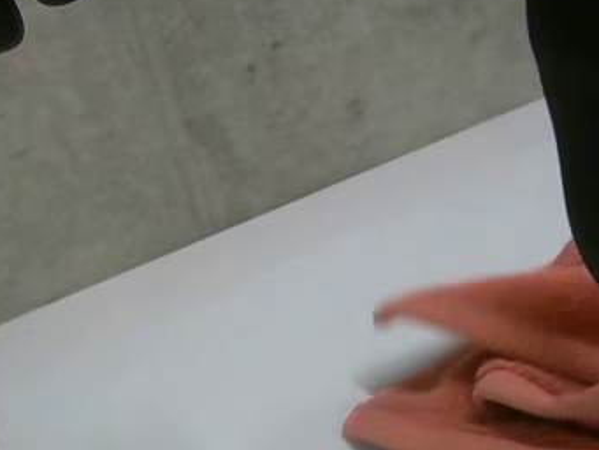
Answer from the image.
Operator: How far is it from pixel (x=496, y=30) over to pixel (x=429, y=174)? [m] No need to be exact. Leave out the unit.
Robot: 0.30
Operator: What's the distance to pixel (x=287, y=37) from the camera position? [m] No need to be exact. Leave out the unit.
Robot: 0.74
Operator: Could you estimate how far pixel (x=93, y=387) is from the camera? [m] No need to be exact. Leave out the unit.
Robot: 0.43
